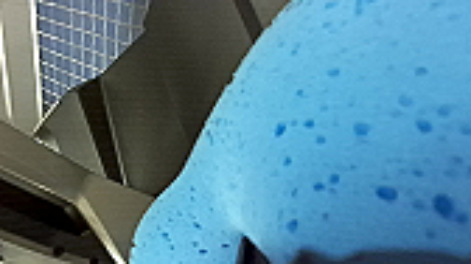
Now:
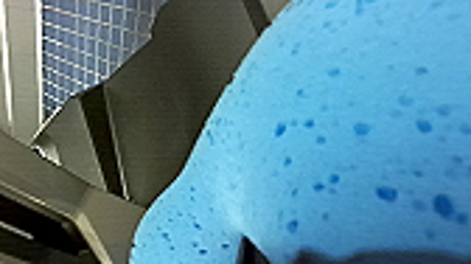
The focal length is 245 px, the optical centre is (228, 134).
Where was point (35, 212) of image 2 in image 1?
[39, 197]
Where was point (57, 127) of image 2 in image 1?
[56, 121]
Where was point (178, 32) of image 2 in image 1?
[170, 26]
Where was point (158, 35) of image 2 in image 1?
[152, 27]
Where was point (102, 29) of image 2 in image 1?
[97, 23]
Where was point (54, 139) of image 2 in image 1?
[54, 133]
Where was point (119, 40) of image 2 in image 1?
[113, 34]
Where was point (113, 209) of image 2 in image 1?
[112, 197]
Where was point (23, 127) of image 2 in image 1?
[23, 122]
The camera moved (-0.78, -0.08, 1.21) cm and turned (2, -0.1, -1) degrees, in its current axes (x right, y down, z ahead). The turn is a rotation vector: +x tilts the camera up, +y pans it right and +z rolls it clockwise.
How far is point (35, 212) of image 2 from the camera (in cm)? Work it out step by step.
In image 1: (39, 197)
Lens distortion: small
Without the rotation = (39, 197) rotated by (-2, 0.1, 1) degrees = (37, 203)
Parallax in y = 203 − 212 = -9 px, too small to triangulate
Depth ≈ 19.1 cm
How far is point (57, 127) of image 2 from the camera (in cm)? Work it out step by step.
In image 1: (56, 121)
Lens distortion: small
Without the rotation = (56, 121) rotated by (-2, 0.1, 1) degrees = (57, 127)
Parallax in x = 57 − 57 = 0 px, too small to triangulate
Depth ≈ 42.9 cm
